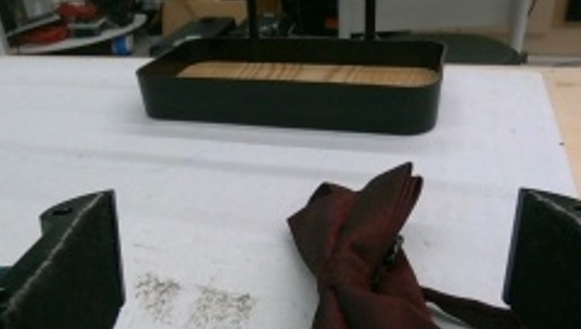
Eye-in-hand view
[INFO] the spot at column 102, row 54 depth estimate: 304 centimeters.
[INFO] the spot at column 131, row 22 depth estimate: 315 centimeters.
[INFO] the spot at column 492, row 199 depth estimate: 25 centimeters.
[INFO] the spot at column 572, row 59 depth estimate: 244 centimeters.
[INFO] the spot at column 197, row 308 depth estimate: 20 centimeters.
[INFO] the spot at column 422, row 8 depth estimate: 191 centimeters.
